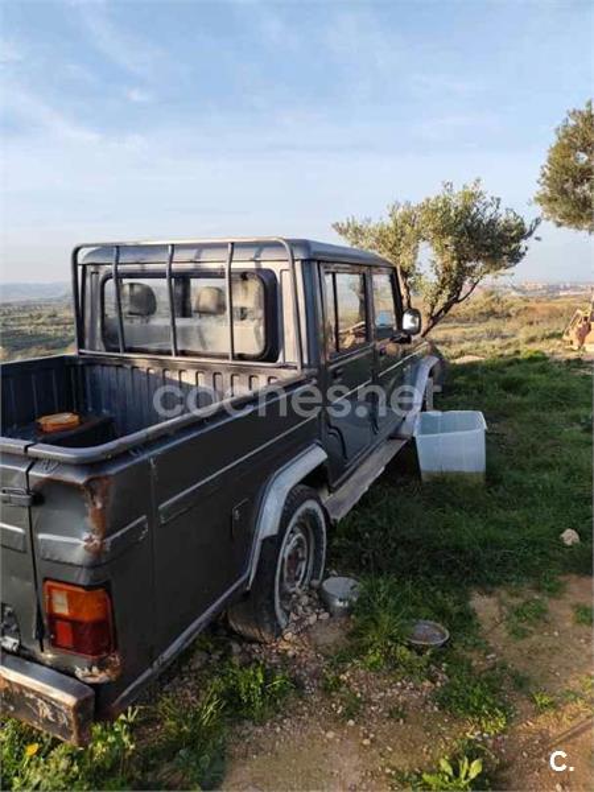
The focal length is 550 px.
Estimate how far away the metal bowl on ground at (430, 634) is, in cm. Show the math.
Edge pixels: (406, 634), (449, 634)
Physical size: about 23.9 cm
Size in the image = 449 - 406 = 43 px
Depth = focal length * physical size / size in the image = 550 * 23.9 / 43 = 305.7 cm
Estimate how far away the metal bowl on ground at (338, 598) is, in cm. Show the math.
Edge pixels: (319, 595), (360, 595)
Physical size: about 24.8 cm
Size in the image = 360 - 319 = 41 px
Depth = focal length * physical size / size in the image = 550 * 24.8 / 41 = 332.7 cm
